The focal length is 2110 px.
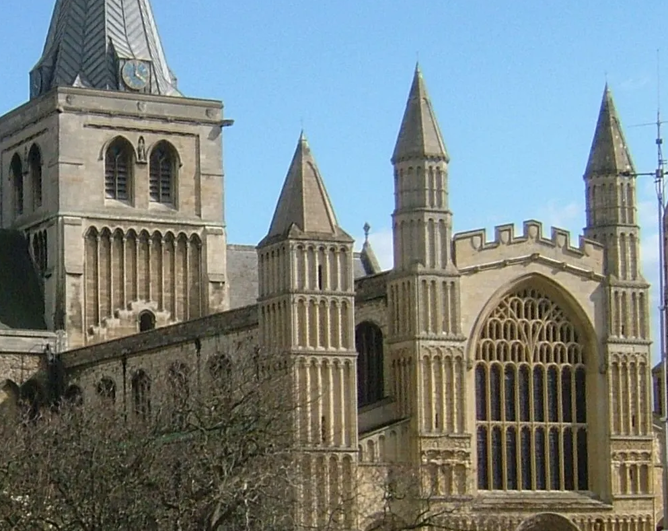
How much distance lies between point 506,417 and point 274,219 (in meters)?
9.52

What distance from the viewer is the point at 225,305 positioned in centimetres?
7845

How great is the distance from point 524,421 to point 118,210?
65.1 feet

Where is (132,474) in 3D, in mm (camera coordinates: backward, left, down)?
(-48027, 4585, 4753)

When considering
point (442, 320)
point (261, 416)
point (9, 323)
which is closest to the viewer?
point (261, 416)

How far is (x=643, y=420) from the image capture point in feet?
218

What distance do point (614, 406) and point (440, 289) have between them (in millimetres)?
7737

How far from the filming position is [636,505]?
65.9 metres

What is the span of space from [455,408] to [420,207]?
5.89 metres

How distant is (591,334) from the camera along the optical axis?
65.7 m

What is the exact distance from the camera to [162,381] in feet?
218

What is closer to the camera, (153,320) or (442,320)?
(442,320)

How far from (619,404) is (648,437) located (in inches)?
56.2

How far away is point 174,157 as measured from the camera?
78709 mm

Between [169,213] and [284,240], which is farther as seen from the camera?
[169,213]

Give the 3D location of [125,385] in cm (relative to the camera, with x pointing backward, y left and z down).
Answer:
(-7008, 692, 400)

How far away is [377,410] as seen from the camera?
2420 inches

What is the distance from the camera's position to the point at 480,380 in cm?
6330

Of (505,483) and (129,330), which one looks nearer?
(505,483)

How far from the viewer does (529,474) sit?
6405 cm

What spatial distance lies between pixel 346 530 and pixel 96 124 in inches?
1016

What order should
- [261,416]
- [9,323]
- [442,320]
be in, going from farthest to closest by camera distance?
1. [9,323]
2. [442,320]
3. [261,416]

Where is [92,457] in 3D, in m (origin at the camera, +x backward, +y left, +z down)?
(-48.97, 5.60, 4.45)
